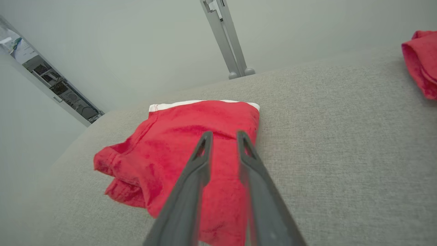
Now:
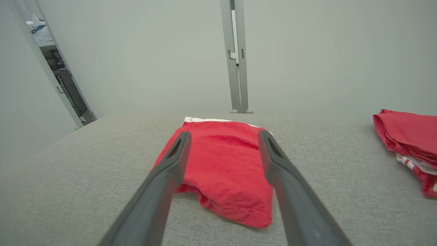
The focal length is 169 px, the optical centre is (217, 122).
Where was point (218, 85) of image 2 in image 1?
[206, 49]
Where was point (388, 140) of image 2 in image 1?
[425, 82]
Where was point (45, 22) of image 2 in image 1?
[20, 35]
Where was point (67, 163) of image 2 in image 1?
[64, 178]
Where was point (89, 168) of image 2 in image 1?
[80, 181]
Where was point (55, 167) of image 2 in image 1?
[56, 185]
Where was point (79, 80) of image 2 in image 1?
[75, 83]
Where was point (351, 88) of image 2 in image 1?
[371, 7]
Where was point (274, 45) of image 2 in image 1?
out of view
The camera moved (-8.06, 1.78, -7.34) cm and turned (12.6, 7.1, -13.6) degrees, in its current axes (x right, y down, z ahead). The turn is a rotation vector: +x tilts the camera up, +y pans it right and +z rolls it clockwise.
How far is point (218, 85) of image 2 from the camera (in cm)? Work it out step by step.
Match in image 1: (206, 49)
Lens distortion: small
With the camera's turn undone = (206, 49) rotated by (-12.6, -7.1, 13.6) degrees = (199, 86)
Shift in x = 199 - 218 = -19 px
Pixels from centre = 199 - 217 = -18 px
Depth = (focal length * move right - pixels from centre * move ahead) / shift = (169 * (-8.06) - (-18) * (-7.34)) / (-19) = (-1362.14 - 132.12) / (-19) = -1494.26 / (-19) = 78.6 cm
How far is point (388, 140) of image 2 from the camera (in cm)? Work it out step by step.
Match in image 1: (425, 82)
Lens distortion: too large to triangulate
Estimated depth: about 27.4 cm
